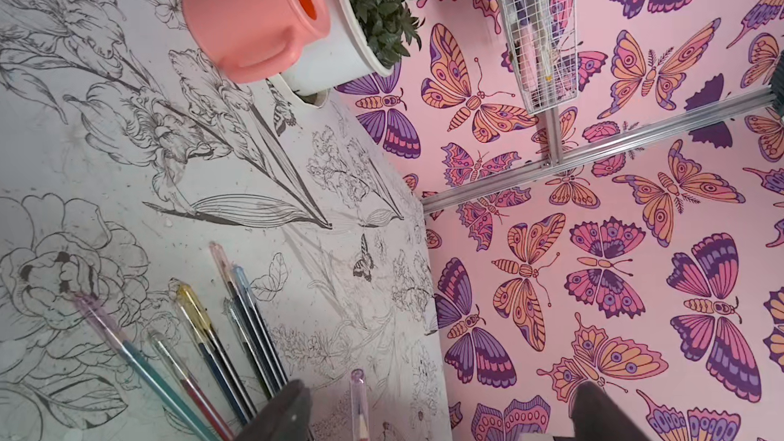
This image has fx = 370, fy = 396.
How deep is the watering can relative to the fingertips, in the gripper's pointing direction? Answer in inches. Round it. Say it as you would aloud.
Fourteen inches.
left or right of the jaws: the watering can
Left.
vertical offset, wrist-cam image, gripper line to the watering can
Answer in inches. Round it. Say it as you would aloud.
Up: three inches.
